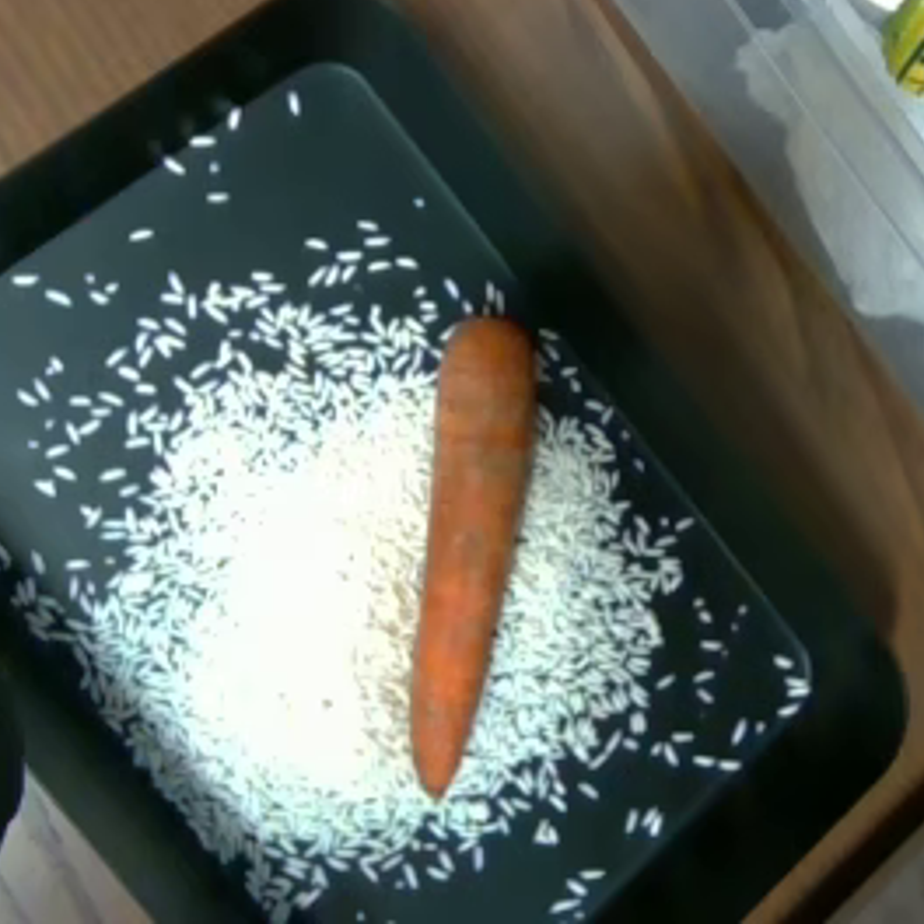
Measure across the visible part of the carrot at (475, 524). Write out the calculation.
True size ≈ 12.6 cm
Opposite edges: (453, 776), (493, 319)
Size in the image = √((493 − 453)² + (776 − 319)²) = 459 px
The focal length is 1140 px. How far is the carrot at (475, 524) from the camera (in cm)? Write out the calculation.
Distance from the camera = focal length × true size ÷ size in the image = 1140 × 12.6 ÷ 459 = 31.3 cm
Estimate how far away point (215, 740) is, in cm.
30.9
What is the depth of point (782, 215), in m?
0.361
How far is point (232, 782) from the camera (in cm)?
30.9
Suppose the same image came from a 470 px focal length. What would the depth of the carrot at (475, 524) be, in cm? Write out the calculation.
Distance from the camera = focal length × true size ÷ size in the image = 470 × 12.6 ÷ 459 = 12.9 cm
